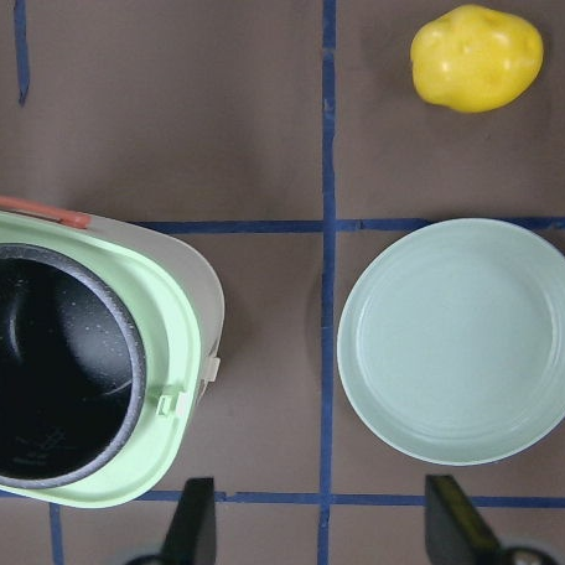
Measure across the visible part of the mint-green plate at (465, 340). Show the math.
Physical span ≈ 20.3 cm
Edges: (466, 219), (466, 464)
Apparent span = 464 - 219 = 245 px
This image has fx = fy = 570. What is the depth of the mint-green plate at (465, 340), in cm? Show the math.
Distance = focal length × physical span / apparent span = 570 × 20.3 / 245 = 47.2 cm
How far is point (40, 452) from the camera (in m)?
0.36
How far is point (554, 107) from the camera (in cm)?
44.4
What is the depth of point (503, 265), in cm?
45.6
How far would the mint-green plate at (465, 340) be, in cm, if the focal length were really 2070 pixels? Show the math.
Distance = focal length × physical span / apparent span = 2070 × 20.3 / 245 = 171.5 cm
